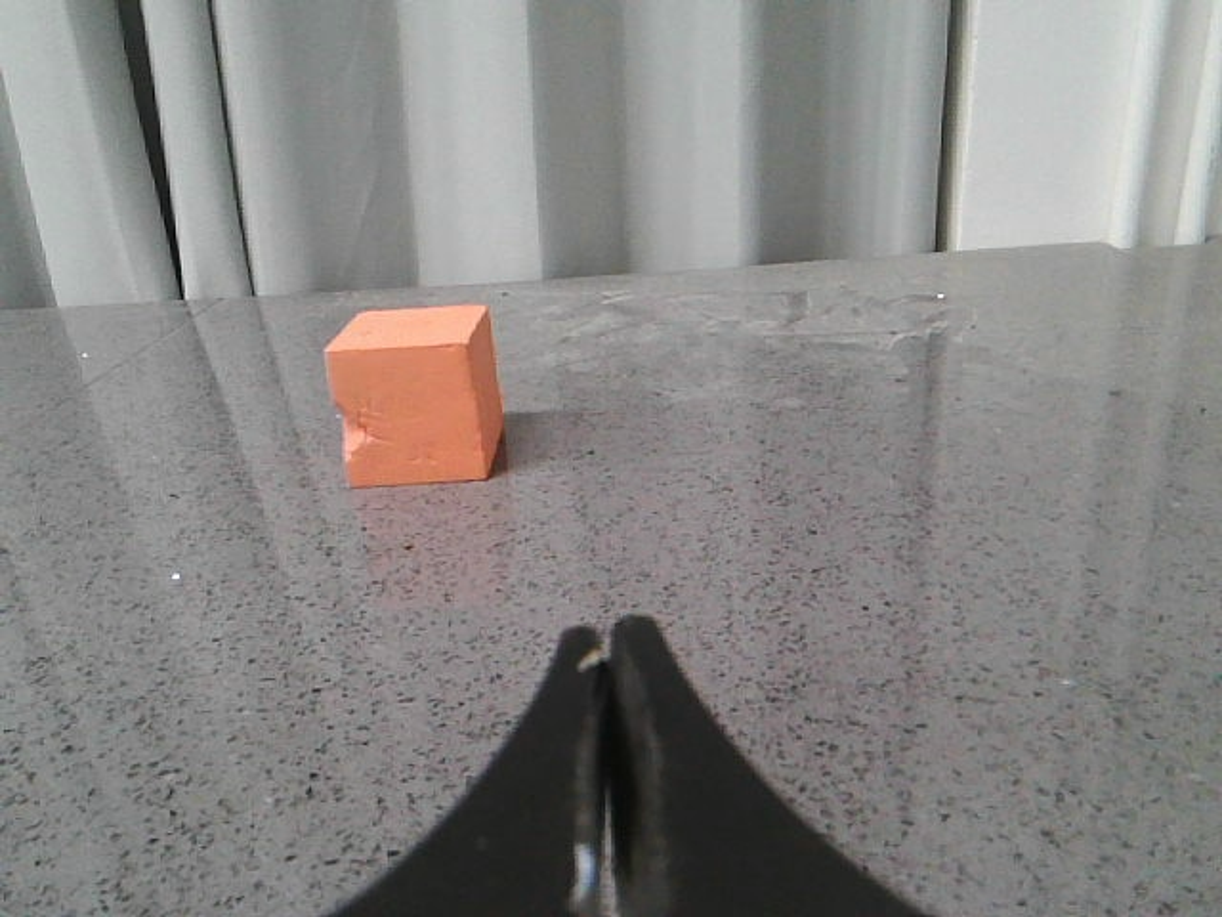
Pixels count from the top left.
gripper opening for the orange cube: 74 mm
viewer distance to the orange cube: 385 mm
